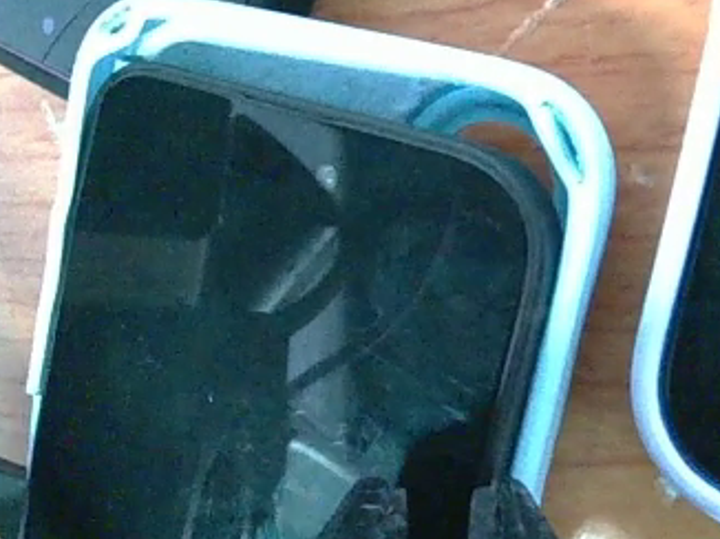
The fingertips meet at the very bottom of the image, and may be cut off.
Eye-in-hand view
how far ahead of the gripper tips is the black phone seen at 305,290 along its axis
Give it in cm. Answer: 1.8 cm
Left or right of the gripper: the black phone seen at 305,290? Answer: left
